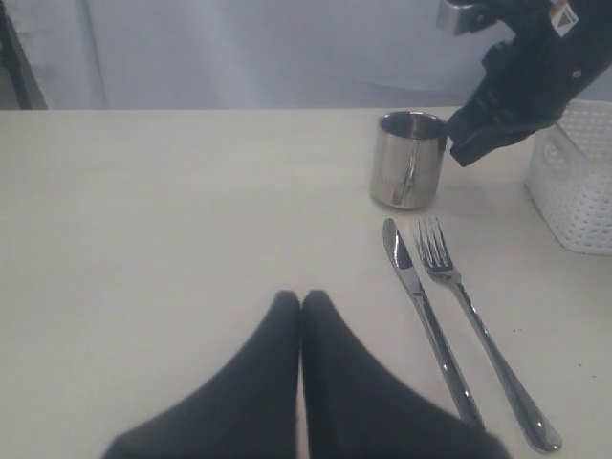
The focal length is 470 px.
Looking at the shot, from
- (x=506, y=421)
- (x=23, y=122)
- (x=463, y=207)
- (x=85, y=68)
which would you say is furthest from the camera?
(x=85, y=68)

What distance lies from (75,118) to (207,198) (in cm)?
29.6

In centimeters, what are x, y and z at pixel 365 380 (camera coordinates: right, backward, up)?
(1.0, -7.5, -2.7)

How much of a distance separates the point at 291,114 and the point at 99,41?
337 millimetres

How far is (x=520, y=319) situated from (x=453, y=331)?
0.179ft

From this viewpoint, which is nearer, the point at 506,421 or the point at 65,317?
the point at 506,421

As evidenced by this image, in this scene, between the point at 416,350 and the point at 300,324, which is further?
the point at 416,350

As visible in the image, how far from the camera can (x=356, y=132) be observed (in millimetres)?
633

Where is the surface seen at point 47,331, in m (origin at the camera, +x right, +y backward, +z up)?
(-0.186, -0.344, -0.089)

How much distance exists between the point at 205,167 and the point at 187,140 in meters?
0.080

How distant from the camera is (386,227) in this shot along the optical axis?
0.442m

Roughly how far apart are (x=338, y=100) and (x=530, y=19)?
52.8cm

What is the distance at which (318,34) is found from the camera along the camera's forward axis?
747mm

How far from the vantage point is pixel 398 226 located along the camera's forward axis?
17.89 inches

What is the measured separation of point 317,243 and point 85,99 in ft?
1.867

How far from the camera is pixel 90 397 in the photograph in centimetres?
30.3

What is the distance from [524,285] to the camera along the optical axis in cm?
38.6

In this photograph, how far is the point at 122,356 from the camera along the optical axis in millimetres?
327

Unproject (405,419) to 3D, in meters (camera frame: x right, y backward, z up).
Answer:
(0.013, -0.062, -0.027)

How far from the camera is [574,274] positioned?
0.397m

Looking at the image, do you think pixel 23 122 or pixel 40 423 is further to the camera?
pixel 23 122

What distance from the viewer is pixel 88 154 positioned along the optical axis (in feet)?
1.864

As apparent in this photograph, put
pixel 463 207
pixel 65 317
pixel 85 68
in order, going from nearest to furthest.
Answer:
pixel 65 317, pixel 463 207, pixel 85 68
